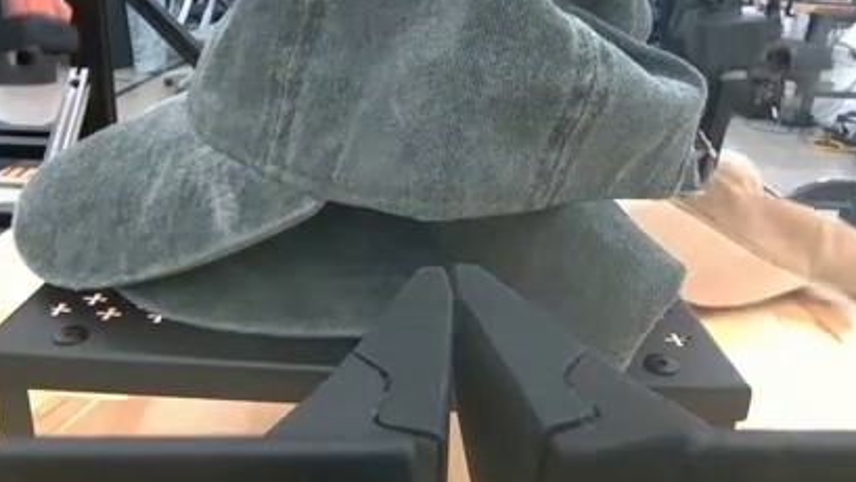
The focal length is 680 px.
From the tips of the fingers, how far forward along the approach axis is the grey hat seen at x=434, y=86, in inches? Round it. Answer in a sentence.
The gripper's remaining advance to be level with the grey hat seen at x=434, y=86 is 2 in.
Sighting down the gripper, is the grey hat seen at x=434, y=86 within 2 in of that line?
Yes
